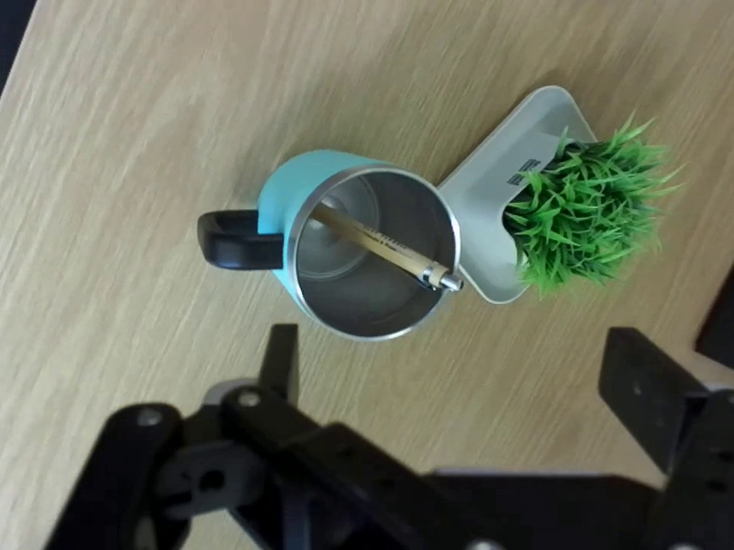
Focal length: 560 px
Quick one: depth of the pale yellowish pen at (381, 242)?
(a) 15 cm
(b) 30 cm
(b)
Who's farther from the camera here, point (140, 518) or the green plant at (594, 211)?
(a) point (140, 518)
(b) the green plant at (594, 211)
(b)
Distance, point (128, 367) to the pale yellowish pen at (381, 242)?
(a) 40 cm
(b) 86 cm
(c) 185 cm
(d) 19 cm
(d)
Could you figure out which of the tray at (479, 179) and the cup at (277, 195) is farther away?
(a) the tray
(b) the cup
(a)
The cup at (277, 195) is how far from the green plant at (594, 211)?
(a) 69 cm
(b) 36 cm
(c) 19 cm
(c)
